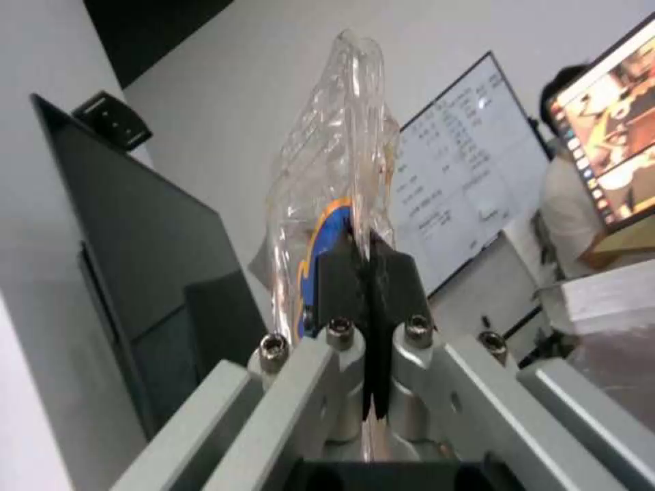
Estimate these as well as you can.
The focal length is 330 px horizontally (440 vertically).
- Which is nearer to the camera, would you say: the surface at (x=257, y=142) or the surface at (x=59, y=275)? Use a full sentence.
- Of the surface at (x=59, y=275) and the surface at (x=257, y=142), the one nearer the lens is the surface at (x=59, y=275).
- Which is nearer to the camera, would you say: the surface at (x=45, y=213) or the surface at (x=184, y=131)? Use a full sentence.
- Of the surface at (x=184, y=131) and the surface at (x=45, y=213), the one nearer the lens is the surface at (x=45, y=213).
- Which is nearer to the camera, would you say: the surface at (x=8, y=402) or the surface at (x=508, y=76)? Use a full sentence.
- Of the surface at (x=508, y=76) and the surface at (x=8, y=402), the one nearer the lens is the surface at (x=8, y=402).
- I want to know how far the surface at (x=59, y=275) is from the surface at (x=508, y=76). Use a full sentence.
- The distance separating the surface at (x=59, y=275) and the surface at (x=508, y=76) is roughly 3.39 m.
- what is distance between the surface at (x=45, y=213) and the surface at (x=184, y=131)
Use a full sentence.
- The distance from the surface at (x=45, y=213) to the surface at (x=184, y=131) is 2.35 m.
